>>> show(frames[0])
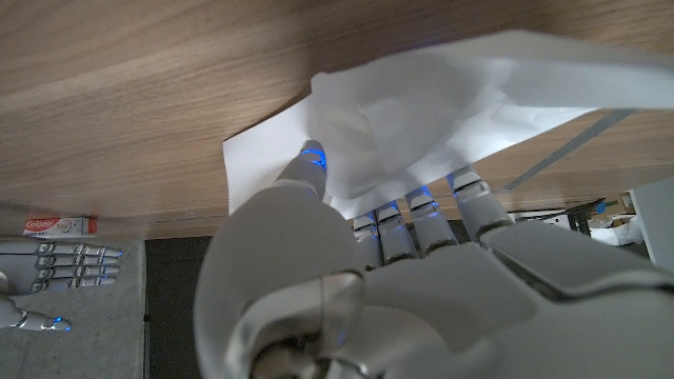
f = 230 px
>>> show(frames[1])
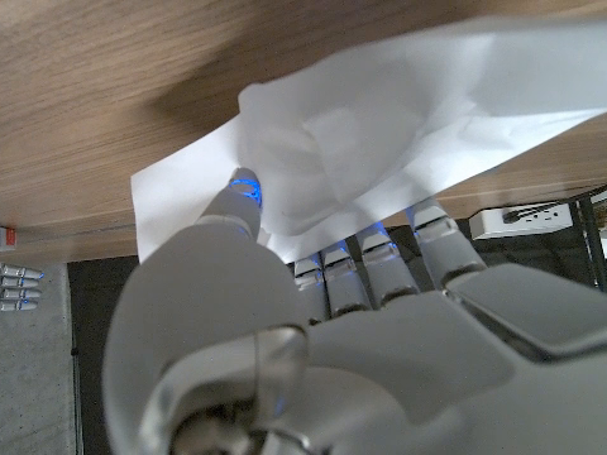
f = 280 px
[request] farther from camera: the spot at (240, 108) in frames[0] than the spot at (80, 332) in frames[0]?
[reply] No.
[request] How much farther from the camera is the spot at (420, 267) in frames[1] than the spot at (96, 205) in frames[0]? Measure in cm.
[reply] 32.7 centimeters.
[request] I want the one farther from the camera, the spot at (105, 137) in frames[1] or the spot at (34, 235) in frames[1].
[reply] The spot at (34, 235) in frames[1].
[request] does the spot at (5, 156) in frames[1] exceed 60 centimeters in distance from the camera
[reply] No.
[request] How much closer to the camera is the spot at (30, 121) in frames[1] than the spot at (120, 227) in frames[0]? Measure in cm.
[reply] 40.0 centimeters.
